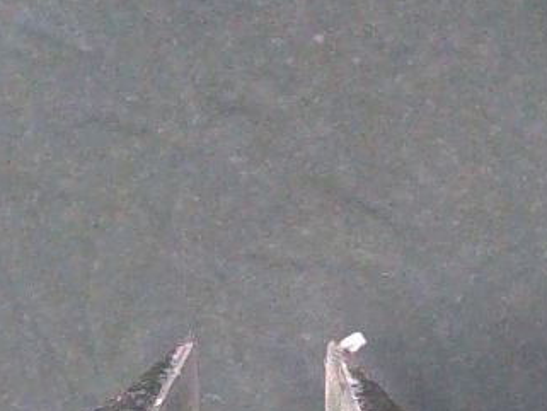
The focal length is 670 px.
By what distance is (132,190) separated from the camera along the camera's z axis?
8.52 inches

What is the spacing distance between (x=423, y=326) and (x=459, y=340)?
1.2 centimetres

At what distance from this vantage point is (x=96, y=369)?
0.224 meters

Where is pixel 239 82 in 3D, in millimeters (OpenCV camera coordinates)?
(-10, -37, 209)

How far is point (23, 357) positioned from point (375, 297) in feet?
0.401

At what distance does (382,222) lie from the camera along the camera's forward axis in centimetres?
20.5

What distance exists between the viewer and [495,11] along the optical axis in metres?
0.196

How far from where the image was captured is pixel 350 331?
8.25 inches

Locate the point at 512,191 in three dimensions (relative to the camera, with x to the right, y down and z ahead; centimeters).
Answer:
(7.1, -0.4, 19.9)

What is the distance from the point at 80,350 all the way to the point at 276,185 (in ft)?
0.287

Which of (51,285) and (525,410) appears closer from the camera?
(525,410)

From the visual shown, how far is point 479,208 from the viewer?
20.1 cm

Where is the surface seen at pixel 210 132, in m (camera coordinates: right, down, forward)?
(-0.019, -0.022, 0.211)

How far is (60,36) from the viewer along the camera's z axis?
21.6cm

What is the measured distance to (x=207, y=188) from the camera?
0.213 m

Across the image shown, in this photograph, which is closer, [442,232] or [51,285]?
[442,232]

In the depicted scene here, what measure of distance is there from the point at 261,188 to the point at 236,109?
0.025 m

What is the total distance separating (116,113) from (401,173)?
0.090 meters

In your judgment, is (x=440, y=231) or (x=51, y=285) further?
(x=51, y=285)

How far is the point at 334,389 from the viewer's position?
0.414 ft

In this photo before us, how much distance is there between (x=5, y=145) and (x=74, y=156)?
0.024 meters
